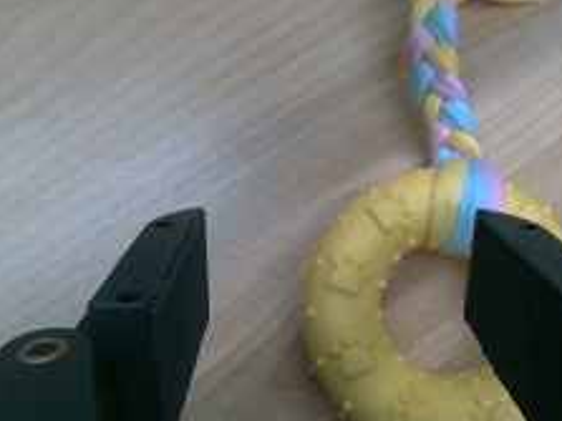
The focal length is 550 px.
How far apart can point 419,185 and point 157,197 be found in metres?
0.071

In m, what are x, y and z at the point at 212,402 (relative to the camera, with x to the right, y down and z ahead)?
(-0.017, 0.048, 0.137)

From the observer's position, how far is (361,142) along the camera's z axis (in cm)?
15.7

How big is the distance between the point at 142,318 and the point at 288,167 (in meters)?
0.090

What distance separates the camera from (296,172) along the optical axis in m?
0.154

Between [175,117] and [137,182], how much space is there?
0.073ft

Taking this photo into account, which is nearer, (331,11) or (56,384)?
(56,384)

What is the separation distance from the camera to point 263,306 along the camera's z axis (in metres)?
0.144

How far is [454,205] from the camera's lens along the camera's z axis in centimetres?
11.4

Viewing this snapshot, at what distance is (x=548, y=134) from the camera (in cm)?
15.8

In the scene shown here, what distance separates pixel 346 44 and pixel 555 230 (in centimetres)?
8.1

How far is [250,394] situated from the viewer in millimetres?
137

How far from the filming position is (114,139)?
0.157 metres

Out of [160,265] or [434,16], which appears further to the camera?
[434,16]

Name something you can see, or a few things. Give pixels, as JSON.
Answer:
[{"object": "yellow ring toy", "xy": [409, 334]}]

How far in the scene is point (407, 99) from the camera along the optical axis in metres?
0.161

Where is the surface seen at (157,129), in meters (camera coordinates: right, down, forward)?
(-0.035, -0.023, 0.158)
